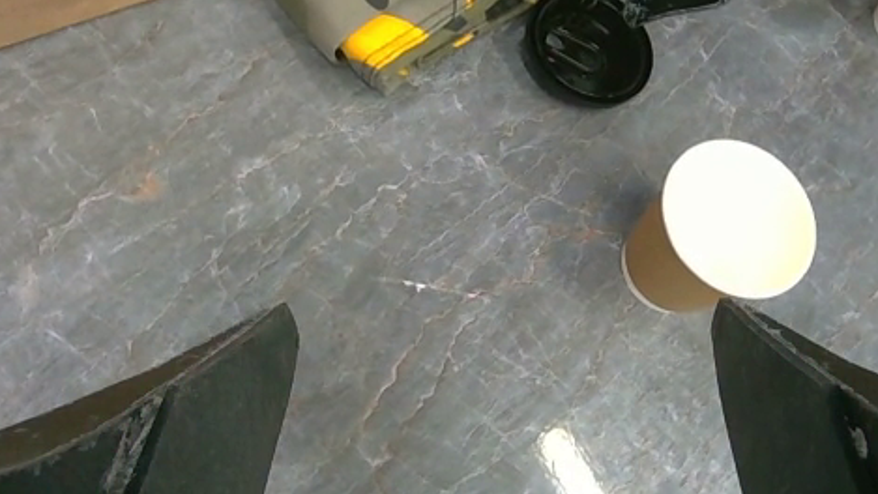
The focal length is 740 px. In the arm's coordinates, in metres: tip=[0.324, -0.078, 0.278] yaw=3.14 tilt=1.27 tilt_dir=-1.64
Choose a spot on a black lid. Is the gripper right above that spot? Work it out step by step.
Black lid: at (588, 58)
Going straight down, the gripper lands at: (407, 451)
Error right in the image ≈ 0.111 m
Error up in the image ≈ 0.258 m
Image right, in the arm's axes = (cos(yaw), sin(yaw)) = (cos(3.14), sin(3.14)) = (-1.000, 0.002)
Image up, in the arm's axes = (-sin(yaw), cos(yaw)) = (-0.002, -1.000)
Move = error right · image right + error up · image up = 0.111 · (-1.000, 0.002) + 0.258 · (-0.002, -1.000) = (-0.112, -0.258) m
Target = tip + move = (0.324, -0.078) + (-0.112, -0.258) = (0.212, -0.336) m
Length of the move = √((-0.112)² + (-0.258)²) = 0.281 m
Lined up (within 0.02 m)? 0.281 ≥ 0.02, so no
